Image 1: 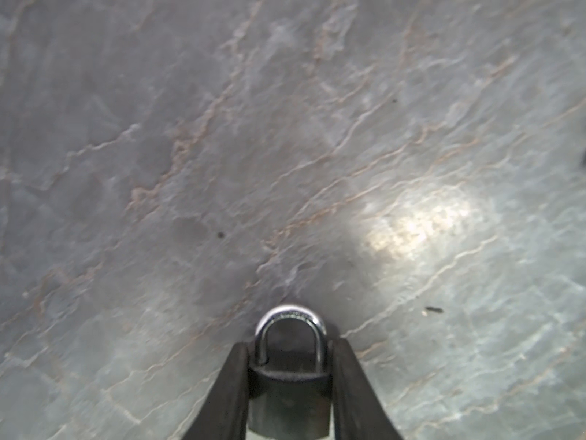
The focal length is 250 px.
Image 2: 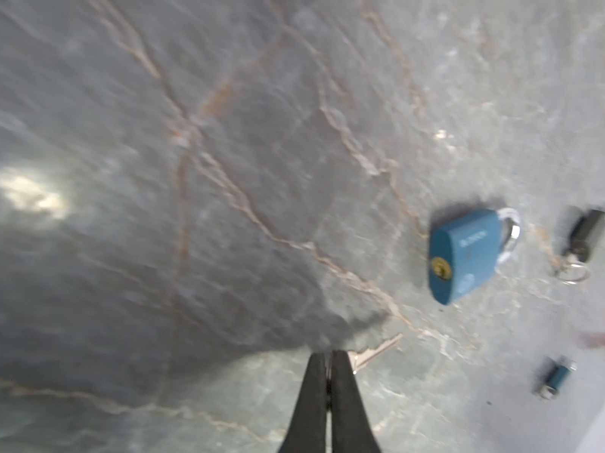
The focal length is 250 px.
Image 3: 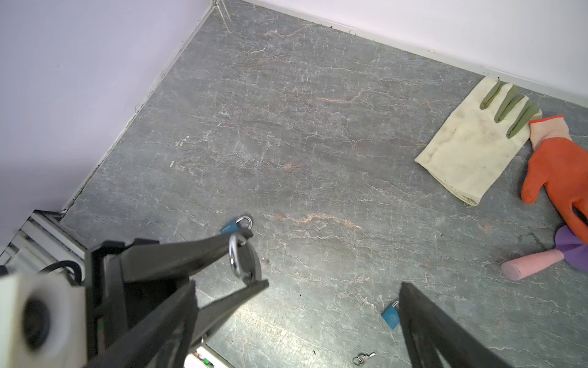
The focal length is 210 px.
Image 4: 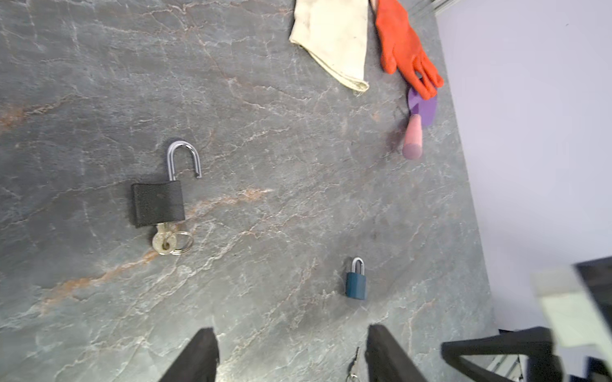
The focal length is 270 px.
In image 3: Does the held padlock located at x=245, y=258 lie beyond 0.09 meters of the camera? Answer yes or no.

Yes

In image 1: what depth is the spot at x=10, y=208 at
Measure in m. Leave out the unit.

0.094

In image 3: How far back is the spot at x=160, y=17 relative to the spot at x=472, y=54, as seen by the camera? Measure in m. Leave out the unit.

0.069

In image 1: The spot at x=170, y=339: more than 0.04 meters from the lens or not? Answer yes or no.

Yes

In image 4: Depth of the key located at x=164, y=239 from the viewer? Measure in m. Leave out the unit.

0.188

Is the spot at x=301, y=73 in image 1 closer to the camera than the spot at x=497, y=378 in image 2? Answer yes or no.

Yes

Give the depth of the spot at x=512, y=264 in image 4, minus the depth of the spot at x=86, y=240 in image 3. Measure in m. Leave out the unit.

0.130

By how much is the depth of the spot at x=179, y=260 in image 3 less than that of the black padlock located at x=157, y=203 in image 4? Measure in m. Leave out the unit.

0.041

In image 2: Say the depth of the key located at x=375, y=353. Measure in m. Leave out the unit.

0.126

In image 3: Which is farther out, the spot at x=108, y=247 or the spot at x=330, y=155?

spot at x=330, y=155

